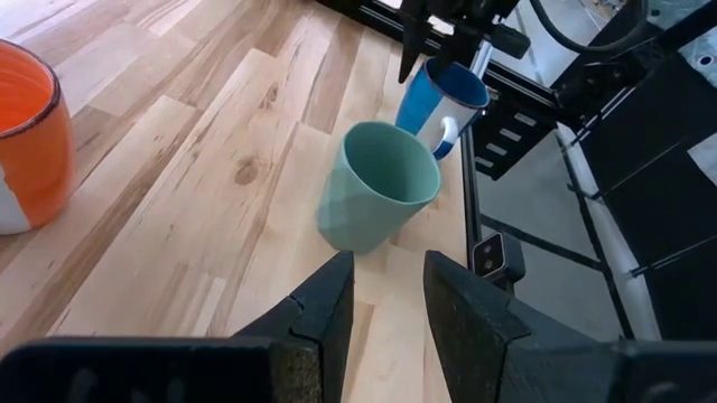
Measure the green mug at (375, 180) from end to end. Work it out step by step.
Physical span ≈ 12.3 cm
Opposite edges: (321, 235), (417, 139)
Span in pixels = √((417 − 321)² + (235 − 139)²) = 136 px
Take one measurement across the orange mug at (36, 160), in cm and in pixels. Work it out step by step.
Physical span ≈ 11.0 cm
Opposite edges: (36, 57), (36, 226)
Span in pixels = 226 − 57 = 169 px
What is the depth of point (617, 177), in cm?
235.4
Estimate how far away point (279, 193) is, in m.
0.353
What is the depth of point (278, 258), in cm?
31.3
